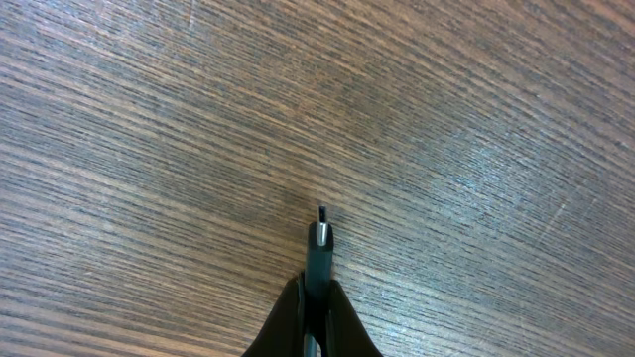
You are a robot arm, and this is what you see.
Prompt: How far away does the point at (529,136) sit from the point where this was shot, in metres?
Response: It's about 0.085 metres away.

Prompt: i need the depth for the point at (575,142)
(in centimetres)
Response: 8.6 centimetres.

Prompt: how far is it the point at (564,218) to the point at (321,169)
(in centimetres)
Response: Around 7.4 centimetres.

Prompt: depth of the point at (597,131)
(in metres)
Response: 0.086 metres.

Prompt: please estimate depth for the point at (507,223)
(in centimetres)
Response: Estimated at 9.3 centimetres.

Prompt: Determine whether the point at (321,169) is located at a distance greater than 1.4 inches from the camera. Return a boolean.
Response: True

